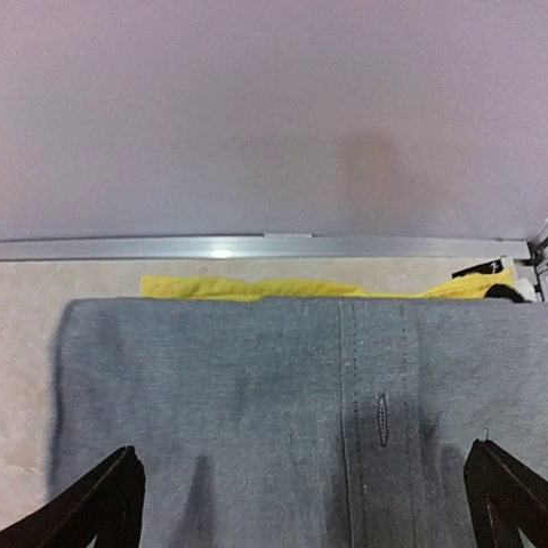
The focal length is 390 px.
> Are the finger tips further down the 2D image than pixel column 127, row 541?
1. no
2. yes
1. no
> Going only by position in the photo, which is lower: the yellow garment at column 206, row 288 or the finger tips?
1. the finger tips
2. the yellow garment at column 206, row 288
1. the finger tips
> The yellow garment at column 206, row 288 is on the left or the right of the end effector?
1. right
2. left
2. left
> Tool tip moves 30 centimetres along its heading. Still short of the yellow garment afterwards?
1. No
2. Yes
1. No
